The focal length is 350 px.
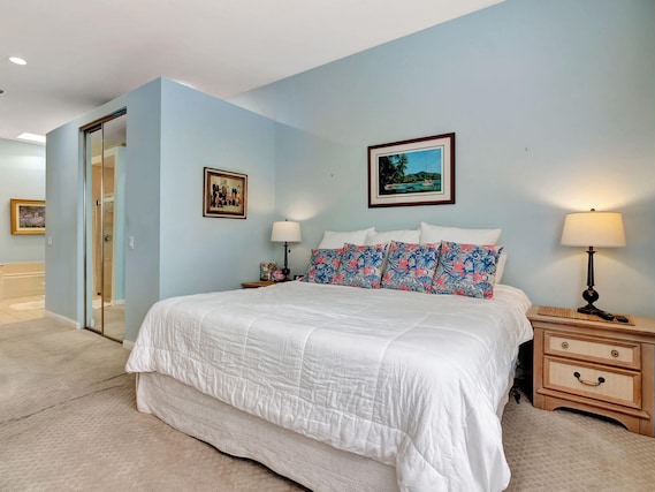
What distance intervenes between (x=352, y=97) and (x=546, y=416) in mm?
3185

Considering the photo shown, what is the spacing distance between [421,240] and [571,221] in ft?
3.43

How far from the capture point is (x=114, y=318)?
3727 millimetres

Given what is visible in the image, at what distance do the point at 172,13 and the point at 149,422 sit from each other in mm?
3048

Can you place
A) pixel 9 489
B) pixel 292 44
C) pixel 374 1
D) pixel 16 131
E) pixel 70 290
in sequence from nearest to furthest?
pixel 9 489 < pixel 374 1 < pixel 292 44 < pixel 70 290 < pixel 16 131

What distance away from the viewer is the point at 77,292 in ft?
13.3

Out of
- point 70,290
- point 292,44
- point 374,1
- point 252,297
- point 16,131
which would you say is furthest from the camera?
point 16,131

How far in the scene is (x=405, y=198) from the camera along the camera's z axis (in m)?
3.40

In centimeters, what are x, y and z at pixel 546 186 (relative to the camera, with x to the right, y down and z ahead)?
(167, -46, 278)

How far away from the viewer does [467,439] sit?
3.77ft

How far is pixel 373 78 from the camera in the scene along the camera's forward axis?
11.7 feet

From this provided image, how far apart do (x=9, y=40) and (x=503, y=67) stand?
4.35 meters

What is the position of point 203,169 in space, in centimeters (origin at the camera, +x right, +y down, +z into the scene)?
(-125, -76, 348)

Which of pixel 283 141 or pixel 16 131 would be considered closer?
pixel 283 141

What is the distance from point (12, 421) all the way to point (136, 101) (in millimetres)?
2779

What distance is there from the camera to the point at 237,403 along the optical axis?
1613 mm

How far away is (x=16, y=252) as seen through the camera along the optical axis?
256 inches

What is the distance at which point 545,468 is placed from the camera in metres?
1.71

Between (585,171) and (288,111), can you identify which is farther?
(288,111)

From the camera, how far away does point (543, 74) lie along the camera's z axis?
9.07 feet

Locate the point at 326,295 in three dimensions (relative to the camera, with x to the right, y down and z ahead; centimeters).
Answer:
(-1, 35, 248)

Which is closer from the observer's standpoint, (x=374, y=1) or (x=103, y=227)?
(x=374, y=1)

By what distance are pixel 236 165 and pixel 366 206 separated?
4.96ft
